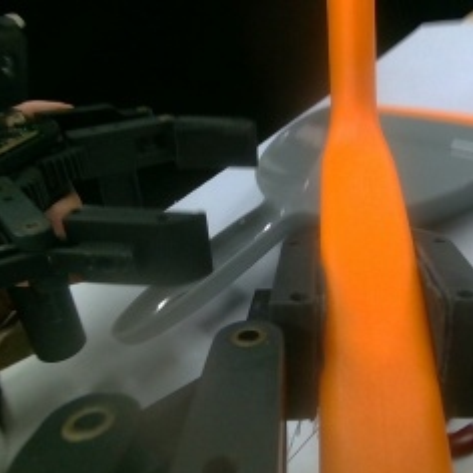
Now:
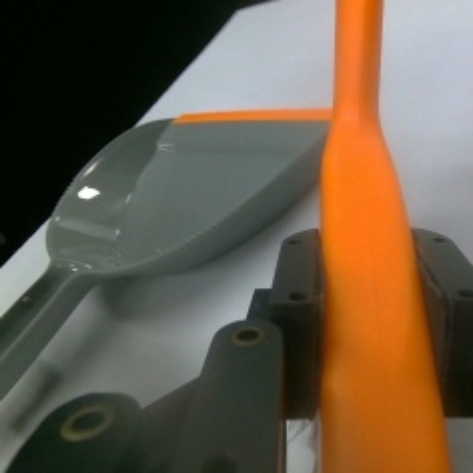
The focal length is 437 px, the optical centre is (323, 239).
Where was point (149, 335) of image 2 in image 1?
hidden
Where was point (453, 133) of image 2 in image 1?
out of view
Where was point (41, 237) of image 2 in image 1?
[221, 184]
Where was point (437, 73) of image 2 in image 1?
out of view
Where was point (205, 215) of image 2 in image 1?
hidden
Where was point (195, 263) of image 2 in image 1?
hidden
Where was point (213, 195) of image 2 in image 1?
[403, 177]
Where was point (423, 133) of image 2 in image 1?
out of view
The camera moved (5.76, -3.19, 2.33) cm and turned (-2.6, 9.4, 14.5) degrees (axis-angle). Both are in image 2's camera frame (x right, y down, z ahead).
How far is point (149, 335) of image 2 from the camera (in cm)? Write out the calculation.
In image 1: hidden, so can't triangulate
Estimated depth ≈ 20.8 cm
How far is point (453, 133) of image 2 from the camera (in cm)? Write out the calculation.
In image 1: out of view, so can't triangulate
Estimated depth ≈ 20.1 cm
